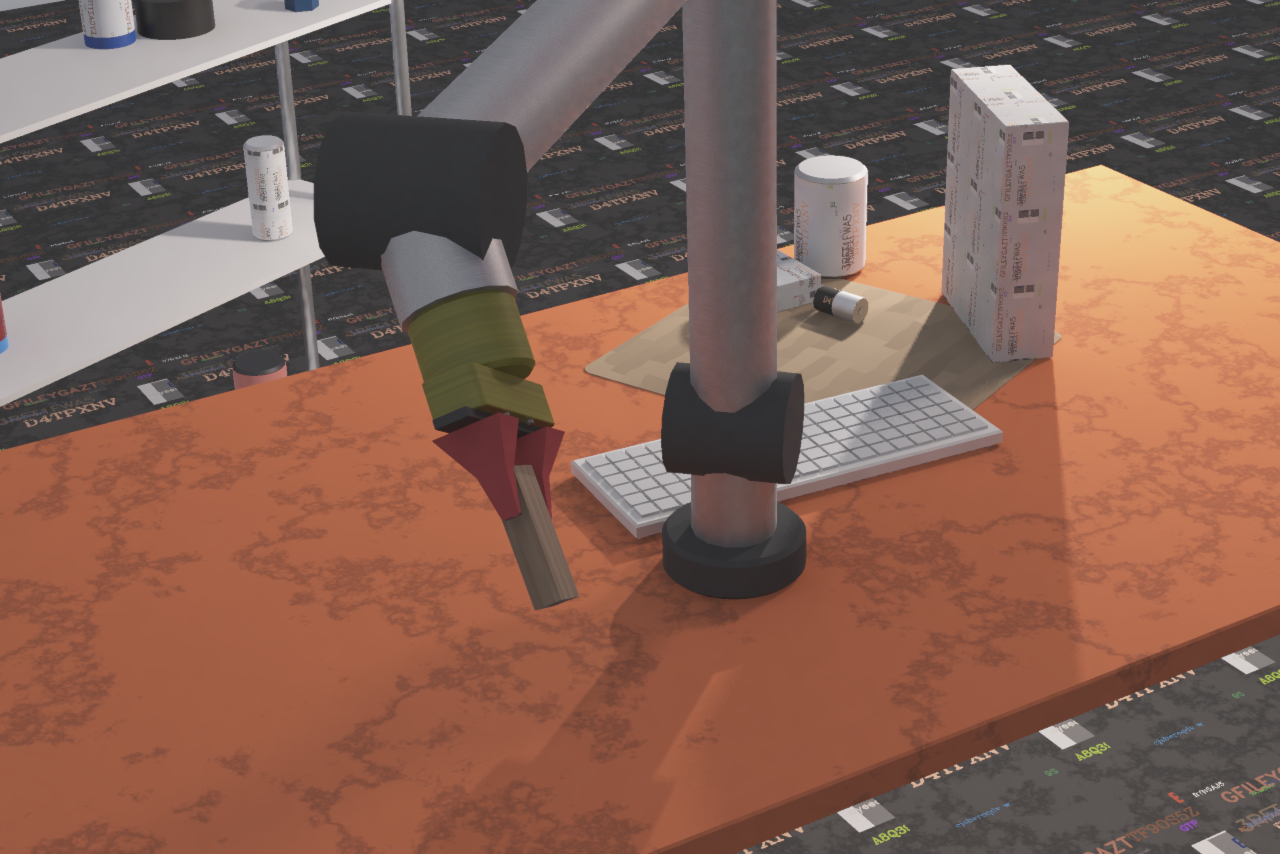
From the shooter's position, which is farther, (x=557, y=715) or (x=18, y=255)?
(x=18, y=255)

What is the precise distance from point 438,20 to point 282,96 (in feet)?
9.56

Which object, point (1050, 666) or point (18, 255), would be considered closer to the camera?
point (1050, 666)

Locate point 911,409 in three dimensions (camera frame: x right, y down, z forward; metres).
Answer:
(0.242, -0.016, 1.987)

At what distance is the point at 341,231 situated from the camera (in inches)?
47.92

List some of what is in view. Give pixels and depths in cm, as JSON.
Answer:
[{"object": "can", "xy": [830, 215], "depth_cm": 225.6}, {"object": "battery", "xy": [840, 304], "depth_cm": 218.8}]

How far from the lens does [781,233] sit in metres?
4.60

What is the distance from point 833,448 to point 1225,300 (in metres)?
0.54

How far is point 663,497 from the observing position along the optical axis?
6.084 feet

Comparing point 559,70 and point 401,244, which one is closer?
point 401,244

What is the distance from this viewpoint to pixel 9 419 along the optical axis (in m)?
3.91

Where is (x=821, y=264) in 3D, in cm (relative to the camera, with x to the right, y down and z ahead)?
(18.6, -16.6, 228.2)

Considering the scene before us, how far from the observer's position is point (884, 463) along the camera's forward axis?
1.91 m

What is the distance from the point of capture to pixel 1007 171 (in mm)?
2019

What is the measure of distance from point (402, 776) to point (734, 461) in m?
0.36

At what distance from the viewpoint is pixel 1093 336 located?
7.079ft

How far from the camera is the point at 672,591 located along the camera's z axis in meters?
1.75

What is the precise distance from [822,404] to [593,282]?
242.0 centimetres
